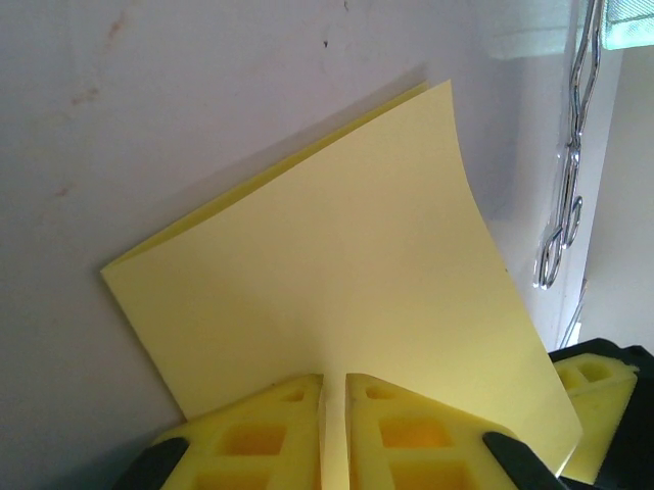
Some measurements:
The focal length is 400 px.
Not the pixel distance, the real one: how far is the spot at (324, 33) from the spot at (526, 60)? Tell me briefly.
Roughly 14.5 centimeters in a straight line.

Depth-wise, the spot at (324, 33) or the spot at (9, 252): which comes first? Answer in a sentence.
The nearer one is the spot at (9, 252).

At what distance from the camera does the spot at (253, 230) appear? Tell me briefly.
Maybe 7.4 centimeters.

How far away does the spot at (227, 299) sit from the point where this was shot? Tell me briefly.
Maybe 7.3 centimeters.

